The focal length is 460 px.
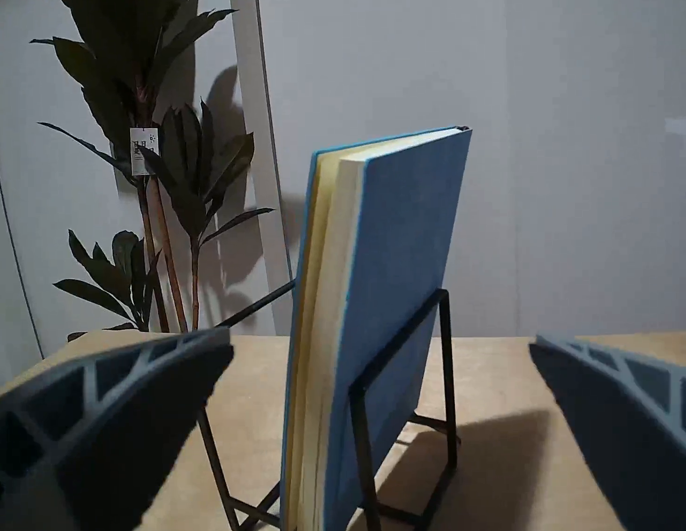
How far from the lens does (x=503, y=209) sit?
4.639 ft

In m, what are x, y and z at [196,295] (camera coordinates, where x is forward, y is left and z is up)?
(1.403, 0.443, -0.095)

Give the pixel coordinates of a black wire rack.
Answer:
[443,369]

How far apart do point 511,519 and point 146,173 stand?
3.933 feet

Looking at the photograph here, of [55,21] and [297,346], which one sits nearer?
[297,346]

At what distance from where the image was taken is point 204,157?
4.174 ft

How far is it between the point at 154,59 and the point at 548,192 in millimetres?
1137

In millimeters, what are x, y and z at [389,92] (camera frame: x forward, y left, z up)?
(1382, -139, 542)

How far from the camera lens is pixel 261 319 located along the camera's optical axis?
5.019ft

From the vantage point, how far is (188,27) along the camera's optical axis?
1.098 m

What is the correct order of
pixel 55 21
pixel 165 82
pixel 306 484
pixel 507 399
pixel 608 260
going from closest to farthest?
pixel 306 484
pixel 507 399
pixel 608 260
pixel 165 82
pixel 55 21

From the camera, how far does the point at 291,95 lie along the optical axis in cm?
145.9

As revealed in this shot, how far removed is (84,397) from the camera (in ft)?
0.266

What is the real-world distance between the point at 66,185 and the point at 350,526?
1.873m

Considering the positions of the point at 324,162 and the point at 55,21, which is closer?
the point at 324,162

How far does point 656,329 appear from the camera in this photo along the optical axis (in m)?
1.260

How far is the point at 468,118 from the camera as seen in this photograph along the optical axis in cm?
134.9

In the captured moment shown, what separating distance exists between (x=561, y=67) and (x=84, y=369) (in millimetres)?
1301
